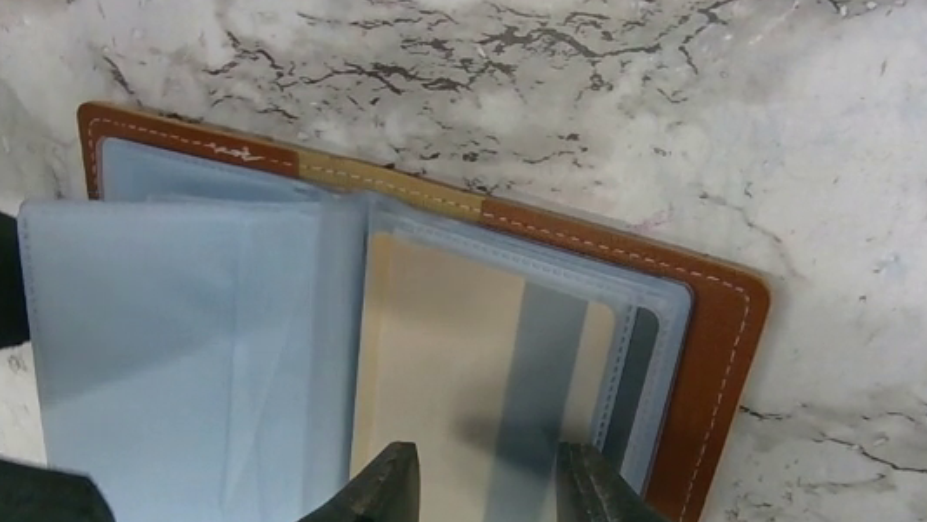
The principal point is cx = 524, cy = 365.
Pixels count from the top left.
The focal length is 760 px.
Q: Assuming camera axes x right, y down, z forward, what's the position vector of the wallet with respect to the gripper fingertips, in cm?
A: (-4.1, -3.0, 1.2)
